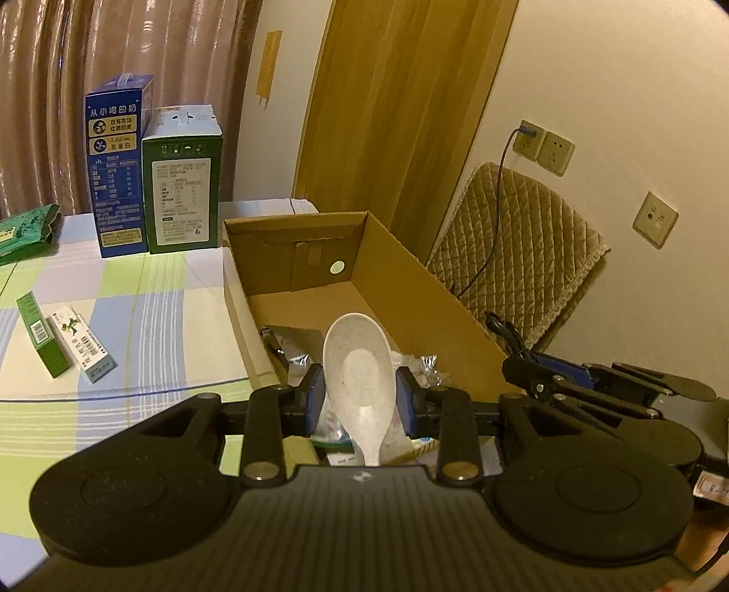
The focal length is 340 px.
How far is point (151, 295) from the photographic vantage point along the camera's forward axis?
43.2 cm

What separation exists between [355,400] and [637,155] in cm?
75.4

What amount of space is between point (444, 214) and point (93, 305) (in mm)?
954

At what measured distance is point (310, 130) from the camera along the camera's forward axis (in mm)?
670

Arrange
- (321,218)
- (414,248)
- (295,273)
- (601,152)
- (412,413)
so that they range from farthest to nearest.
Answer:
(414,248) → (601,152) → (295,273) → (321,218) → (412,413)

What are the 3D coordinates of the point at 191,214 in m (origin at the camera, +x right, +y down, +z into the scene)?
(-0.275, -0.124, 0.492)

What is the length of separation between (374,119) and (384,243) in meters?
0.415

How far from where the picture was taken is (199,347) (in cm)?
39.3

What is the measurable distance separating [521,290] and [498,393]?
0.498 meters

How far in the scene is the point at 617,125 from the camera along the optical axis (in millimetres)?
517

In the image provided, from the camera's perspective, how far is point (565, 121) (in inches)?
24.95

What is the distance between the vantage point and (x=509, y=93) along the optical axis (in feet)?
2.456

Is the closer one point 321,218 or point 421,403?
point 421,403

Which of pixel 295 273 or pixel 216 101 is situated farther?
pixel 216 101

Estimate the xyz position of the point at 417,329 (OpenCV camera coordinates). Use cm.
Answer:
(7.1, 5.0, 43.3)

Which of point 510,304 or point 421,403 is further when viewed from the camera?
point 510,304

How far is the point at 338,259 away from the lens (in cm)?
52.1

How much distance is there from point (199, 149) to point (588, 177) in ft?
2.552

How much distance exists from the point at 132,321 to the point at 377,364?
0.395 m

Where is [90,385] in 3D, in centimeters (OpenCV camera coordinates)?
(-32.2, 11.2, 29.7)

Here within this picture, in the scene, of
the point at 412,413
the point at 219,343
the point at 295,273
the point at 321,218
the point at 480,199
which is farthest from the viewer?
the point at 480,199

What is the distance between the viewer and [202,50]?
3.225 ft

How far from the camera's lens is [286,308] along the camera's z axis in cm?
48.3
